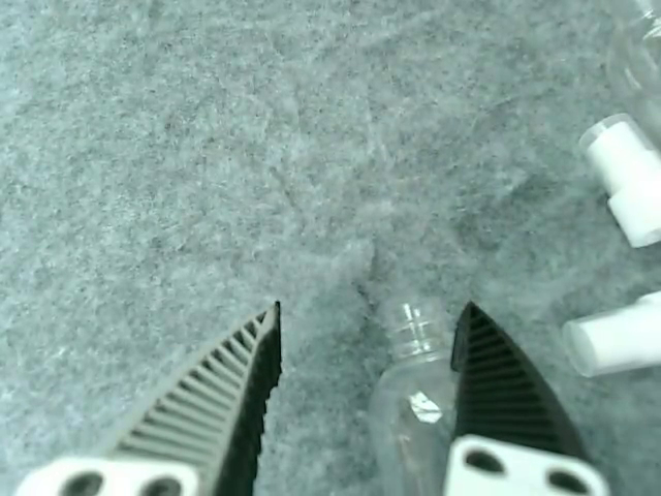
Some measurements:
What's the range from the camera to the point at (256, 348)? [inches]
4.1 inches

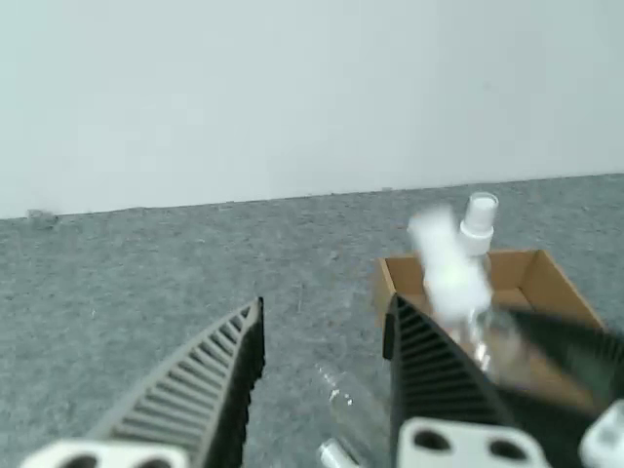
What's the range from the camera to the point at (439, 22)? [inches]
16.6 inches

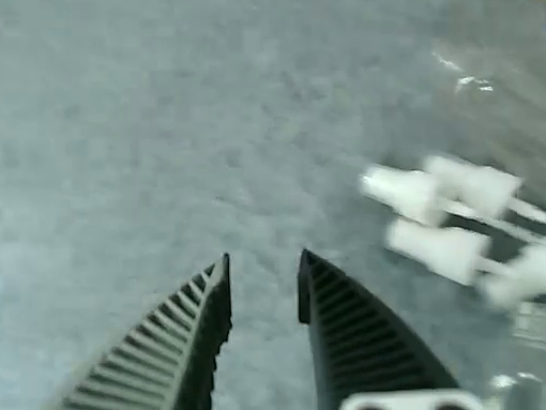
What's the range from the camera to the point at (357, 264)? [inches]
9.0 inches

